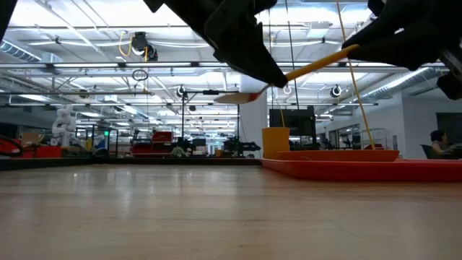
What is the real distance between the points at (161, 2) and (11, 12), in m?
0.276
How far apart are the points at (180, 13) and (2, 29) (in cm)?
32.0
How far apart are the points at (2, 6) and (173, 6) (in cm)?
30.3
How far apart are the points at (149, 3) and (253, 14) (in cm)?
13.9
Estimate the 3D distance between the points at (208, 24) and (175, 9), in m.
0.114
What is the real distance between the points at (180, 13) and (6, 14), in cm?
31.5
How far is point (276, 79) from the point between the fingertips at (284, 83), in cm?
1.7
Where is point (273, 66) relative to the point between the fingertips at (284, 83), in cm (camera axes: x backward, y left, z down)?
1.5, 1.8, -1.8
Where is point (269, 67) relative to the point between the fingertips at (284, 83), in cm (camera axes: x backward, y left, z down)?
1.6, 2.2, -1.7
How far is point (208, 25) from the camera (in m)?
0.223
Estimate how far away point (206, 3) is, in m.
0.285
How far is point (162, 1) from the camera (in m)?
0.320
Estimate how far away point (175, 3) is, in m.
0.299
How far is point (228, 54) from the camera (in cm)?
33.1
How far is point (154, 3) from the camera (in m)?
0.315
